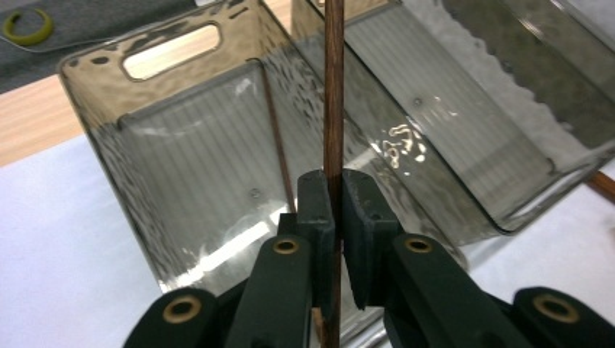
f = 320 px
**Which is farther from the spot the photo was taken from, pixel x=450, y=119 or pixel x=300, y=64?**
pixel x=450, y=119

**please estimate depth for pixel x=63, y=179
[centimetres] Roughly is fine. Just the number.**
26

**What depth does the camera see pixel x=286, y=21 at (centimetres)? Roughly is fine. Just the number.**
32

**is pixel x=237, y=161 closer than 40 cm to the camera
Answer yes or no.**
yes

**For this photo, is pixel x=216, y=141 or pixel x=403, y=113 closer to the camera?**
pixel x=403, y=113

